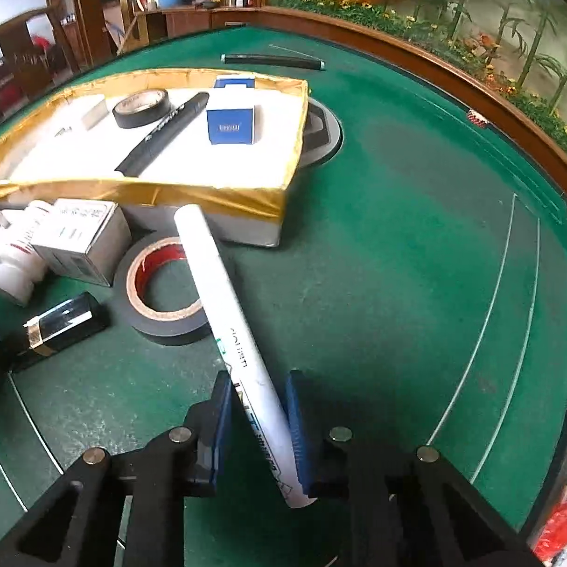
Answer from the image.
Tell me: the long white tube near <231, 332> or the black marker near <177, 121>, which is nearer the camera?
long white tube

